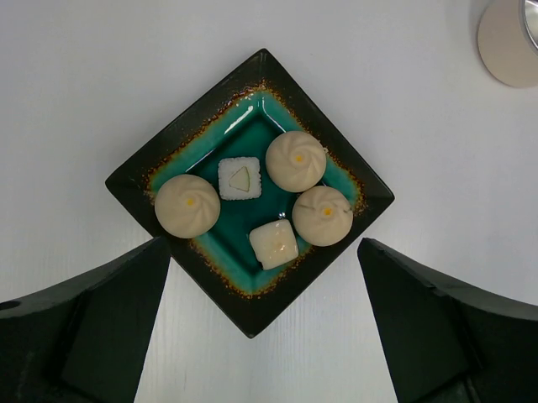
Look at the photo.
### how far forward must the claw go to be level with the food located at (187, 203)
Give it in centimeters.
10 cm

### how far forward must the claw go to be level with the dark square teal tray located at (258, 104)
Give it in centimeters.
21 cm

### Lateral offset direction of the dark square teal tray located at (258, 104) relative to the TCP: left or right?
left

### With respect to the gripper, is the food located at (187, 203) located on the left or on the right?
left

